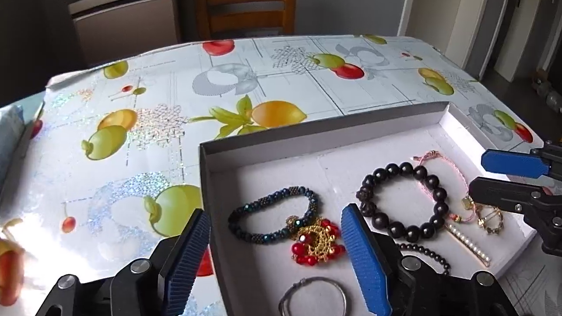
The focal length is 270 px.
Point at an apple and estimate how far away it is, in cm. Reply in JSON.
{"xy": [219, 46], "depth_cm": 43.2}
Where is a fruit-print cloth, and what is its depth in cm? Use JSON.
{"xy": [105, 179], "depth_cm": 23.0}
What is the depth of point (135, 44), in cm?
82.5
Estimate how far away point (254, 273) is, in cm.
17.5
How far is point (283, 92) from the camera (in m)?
0.344
